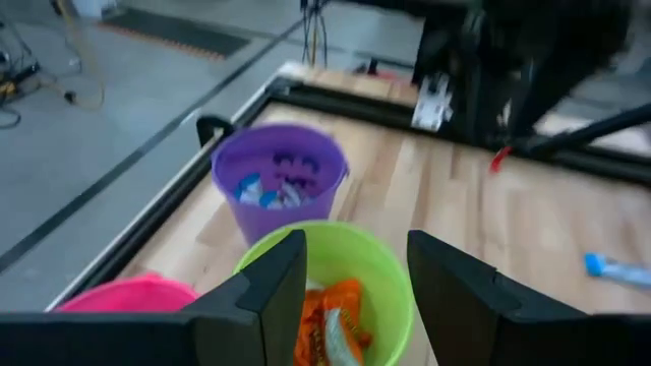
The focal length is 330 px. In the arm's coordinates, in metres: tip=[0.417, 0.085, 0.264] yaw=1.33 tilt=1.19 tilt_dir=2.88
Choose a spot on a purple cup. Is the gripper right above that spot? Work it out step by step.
Purple cup: pixel (245, 156)
Going straight down, the gripper lands: below the picture
Error right in the picture ≈ -0.107 m
Error up in the picture ≈ 0.268 m
Picture right, in the arm's axes = (cos(yaw), sin(yaw)) = (cos(1.33), sin(1.33)) = (0.238, 0.971)
Picture up, in the arm's axes = (-sin(yaw), cos(yaw)) = (-0.971, 0.238)
Move = error right × picture right + error up × picture up = -0.107 × (0.238, 0.971) + 0.268 × (-0.971, 0.238) = (-0.286, -0.040) m
Target = tip + move = (0.417, 0.085) + (-0.286, -0.040) = (0.131, 0.045) m
Length of the move = √((-0.286)² + (-0.040)²) = 0.289 m
Lined up (within 0.02 m)? 0.289 ≥ 0.02, so no
